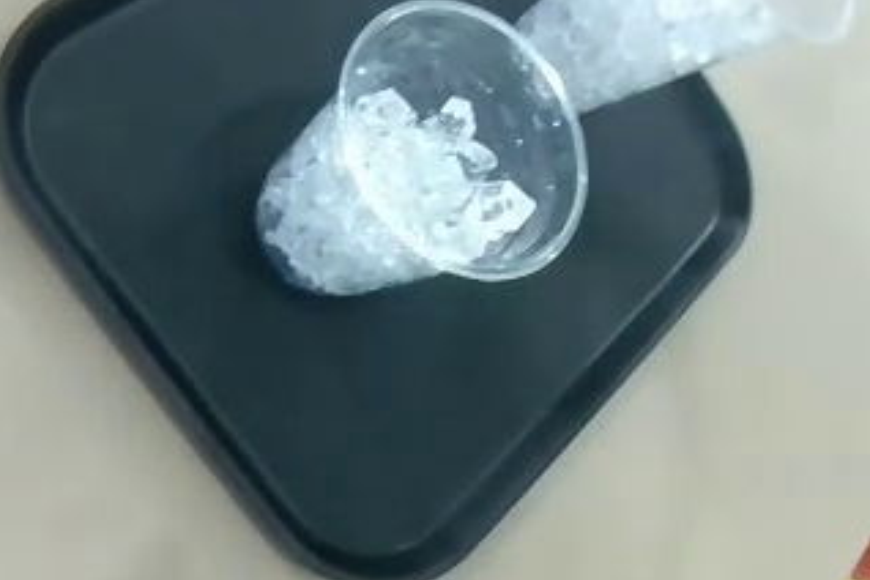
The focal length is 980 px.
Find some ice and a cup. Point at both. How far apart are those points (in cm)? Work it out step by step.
Ice: pixel (441, 214), depth ≈ 31.7 cm
Cup: pixel (441, 160), depth ≈ 31.9 cm
Difference across the image ≈ 1.9 cm
Depth difference = 31.9 − 31.7 = 0.2 cm
Total distance = √(difference across the image² + depth difference²) = √(1.9² + 0.2²) = 1.9 cm
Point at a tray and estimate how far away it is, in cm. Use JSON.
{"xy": [381, 422], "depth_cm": 39.8}
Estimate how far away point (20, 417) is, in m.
0.333
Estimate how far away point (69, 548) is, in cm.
33.8
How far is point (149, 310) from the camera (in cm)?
35.4
